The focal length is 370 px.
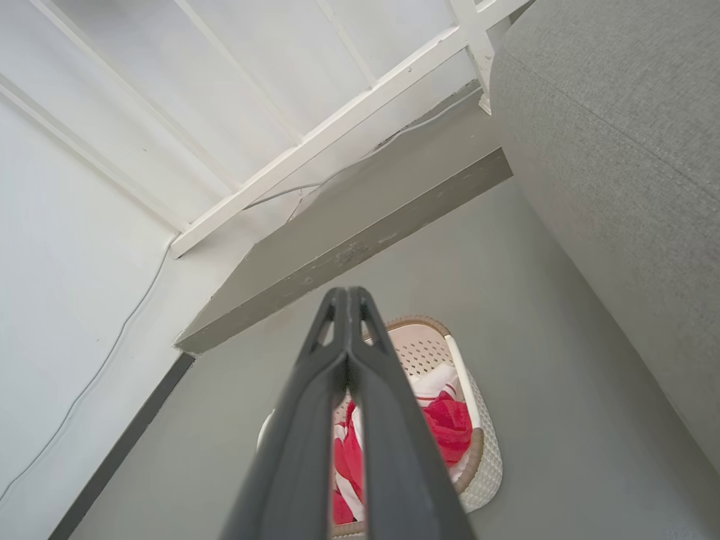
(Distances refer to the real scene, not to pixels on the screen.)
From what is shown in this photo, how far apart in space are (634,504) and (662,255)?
0.29 m

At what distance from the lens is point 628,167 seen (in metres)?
0.24

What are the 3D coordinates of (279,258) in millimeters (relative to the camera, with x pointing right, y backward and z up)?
(-210, -952, 31)

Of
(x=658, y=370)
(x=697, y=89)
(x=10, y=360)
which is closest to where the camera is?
(x=697, y=89)

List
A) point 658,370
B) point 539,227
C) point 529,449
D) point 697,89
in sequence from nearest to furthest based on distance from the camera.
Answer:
1. point 697,89
2. point 658,370
3. point 529,449
4. point 539,227

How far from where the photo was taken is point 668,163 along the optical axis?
0.21m

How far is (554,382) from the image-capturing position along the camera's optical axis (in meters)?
0.47

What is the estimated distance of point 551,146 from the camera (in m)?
0.32

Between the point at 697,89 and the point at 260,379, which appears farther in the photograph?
the point at 260,379

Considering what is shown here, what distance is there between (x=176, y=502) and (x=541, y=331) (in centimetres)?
78.3

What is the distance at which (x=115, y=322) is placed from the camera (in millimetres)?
892

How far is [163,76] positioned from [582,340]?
3.465 feet

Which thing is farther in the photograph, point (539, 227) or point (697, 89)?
point (539, 227)

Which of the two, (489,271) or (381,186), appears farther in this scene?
(381,186)

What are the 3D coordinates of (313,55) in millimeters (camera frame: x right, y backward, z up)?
(-113, -901, 536)

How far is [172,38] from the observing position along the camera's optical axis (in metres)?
0.84

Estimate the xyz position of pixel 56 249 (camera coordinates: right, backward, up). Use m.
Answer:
(-0.698, -0.786, 0.048)

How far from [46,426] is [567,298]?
115.0 centimetres

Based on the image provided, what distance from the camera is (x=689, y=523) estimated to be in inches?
13.09

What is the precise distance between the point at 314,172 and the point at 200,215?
34.1 centimetres

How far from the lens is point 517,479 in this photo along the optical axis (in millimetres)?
428

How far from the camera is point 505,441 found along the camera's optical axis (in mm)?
458

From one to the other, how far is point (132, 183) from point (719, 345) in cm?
99.9
